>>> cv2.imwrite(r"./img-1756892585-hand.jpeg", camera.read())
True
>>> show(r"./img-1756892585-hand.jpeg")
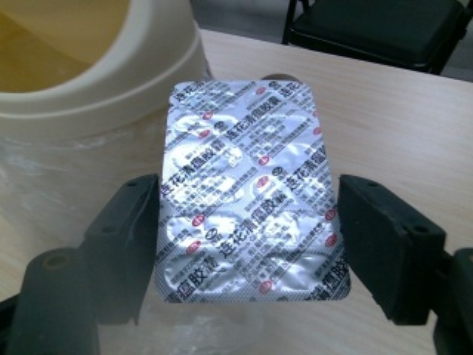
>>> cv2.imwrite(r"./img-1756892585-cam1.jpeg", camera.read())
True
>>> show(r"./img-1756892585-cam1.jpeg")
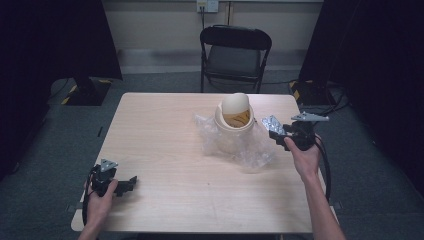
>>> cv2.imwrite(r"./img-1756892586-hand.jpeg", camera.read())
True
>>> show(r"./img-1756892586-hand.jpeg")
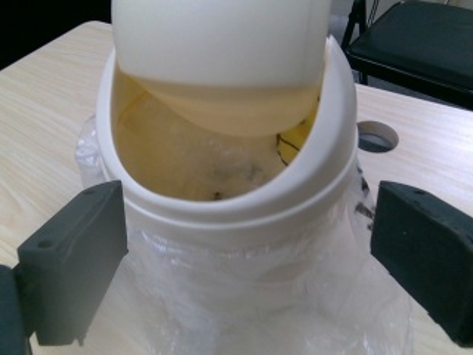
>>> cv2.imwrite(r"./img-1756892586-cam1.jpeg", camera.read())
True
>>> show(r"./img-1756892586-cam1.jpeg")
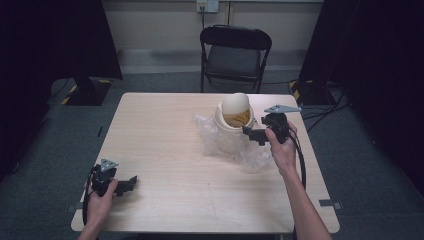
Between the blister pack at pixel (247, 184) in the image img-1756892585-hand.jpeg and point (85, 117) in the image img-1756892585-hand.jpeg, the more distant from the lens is point (85, 117) in the image img-1756892585-hand.jpeg.
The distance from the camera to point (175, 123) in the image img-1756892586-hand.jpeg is 221 mm.
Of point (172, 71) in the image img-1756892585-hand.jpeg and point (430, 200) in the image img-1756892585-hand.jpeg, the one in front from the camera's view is point (172, 71) in the image img-1756892585-hand.jpeg.
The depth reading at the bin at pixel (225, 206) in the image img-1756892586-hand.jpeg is 124 mm.
